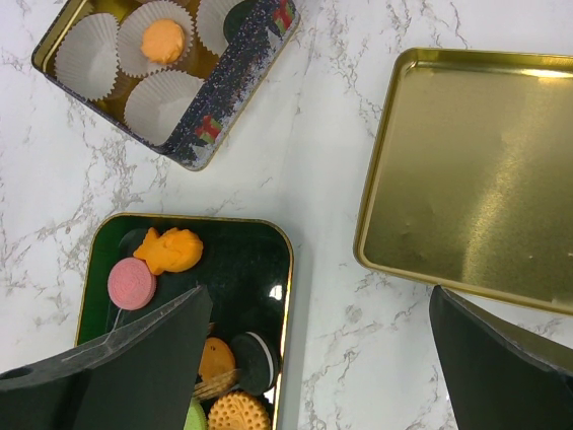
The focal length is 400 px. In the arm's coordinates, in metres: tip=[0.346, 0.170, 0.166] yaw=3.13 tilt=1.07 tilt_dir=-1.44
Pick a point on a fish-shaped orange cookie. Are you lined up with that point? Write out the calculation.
Fish-shaped orange cookie: at (176, 251)
Going straight down, the gripper lands at: (369, 308)
Gap right in the picture ≈ -0.150 m
Gap up in the picture ≈ 0.046 m
Picture right, in the arm's axes = (cos(yaw), sin(yaw)) = (cos(3.13), sin(3.13)) = (-1.000, 0.012)
Picture up, in the arm's axes = (-sin(yaw), cos(yaw)) = (-0.012, -1.000)
Move = gap right · picture right + gap up · picture up = -0.150 · (-1.000, 0.012) + 0.046 · (-0.012, -1.000) = (0.149, -0.048) m
New position = tip + move = (0.346, 0.170) + (0.149, -0.048) = (0.495, 0.122) m
Length of the move = √(0.149² + (-0.048)²) = 0.157 m
Lined up (within 0.02 m)? 0.157 ≥ 0.02, so no
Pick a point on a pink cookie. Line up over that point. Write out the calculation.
Pink cookie: at (132, 281)
Going straight down, the gripper lands at: (369, 308)
Gap right in the picture ≈ -0.198 m
Gap up in the picture ≈ 0.024 m
Picture right, in the arm's axes = (cos(yaw), sin(yaw)) = (cos(3.13), sin(3.13)) = (-1.000, 0.012)
Picture up, in the arm's axes = (-sin(yaw), cos(yaw)) = (-0.012, -1.000)
Move = gap right · picture right + gap up · picture up = -0.198 · (-1.000, 0.012) + 0.024 · (-0.012, -1.000) = (0.198, -0.026) m
New position = tip + move = (0.346, 0.170) + (0.198, -0.026) = (0.544, 0.144) m
Length of the move = √(0.198² + (-0.026)²) = 0.200 m
Already lined up (within 0.02 m)? 0.200 ≥ 0.02, so no
